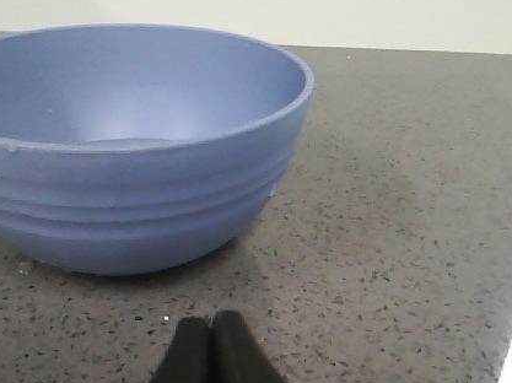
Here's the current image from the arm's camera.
the periwinkle ribbed bowl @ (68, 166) above/below tool axis (wrist cam)	19 mm up
